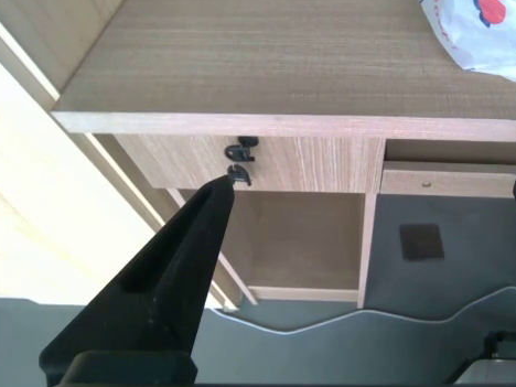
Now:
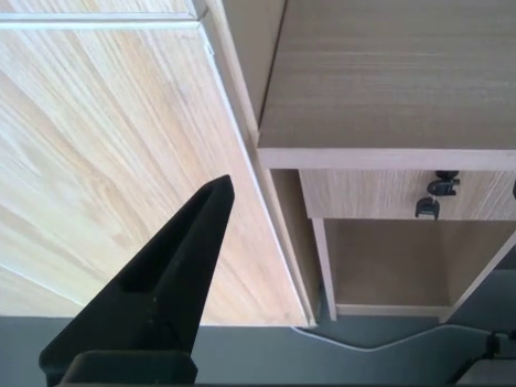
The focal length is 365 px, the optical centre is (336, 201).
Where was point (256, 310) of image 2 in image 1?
hidden
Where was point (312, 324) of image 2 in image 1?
[230, 307]
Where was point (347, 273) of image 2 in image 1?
[264, 257]
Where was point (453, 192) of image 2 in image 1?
[252, 158]
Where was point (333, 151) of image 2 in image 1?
[122, 115]
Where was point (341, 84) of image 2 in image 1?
[151, 57]
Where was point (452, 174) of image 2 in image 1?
[253, 141]
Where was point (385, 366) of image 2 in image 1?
[298, 348]
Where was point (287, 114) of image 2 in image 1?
[91, 82]
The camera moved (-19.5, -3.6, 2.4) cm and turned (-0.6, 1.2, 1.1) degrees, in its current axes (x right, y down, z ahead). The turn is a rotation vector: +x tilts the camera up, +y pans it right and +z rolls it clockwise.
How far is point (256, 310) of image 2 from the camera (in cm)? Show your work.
Same point in image 1: hidden, so can't triangulate
Estimated depth ≈ 65.3 cm
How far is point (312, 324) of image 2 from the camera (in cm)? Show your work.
Same point in image 1: (230, 307)
Lens distortion: small
Corrected for the turn = (230, 307) rotated by (0.6, -1.2, -1.1) degrees = (224, 306)
Parallax in x = 224 - 312 = -88 px
Pixels from centre = 224 - 336 = -112 px
Depth = (focal length × move right - pixels from centre × move ahead) / parallax = (365 × (-19.5) - (-112) × 2.4) / (-88) = (-7117.5 - (-268.8)) / (-88) = -6848.7 / (-88) = 77.8 cm
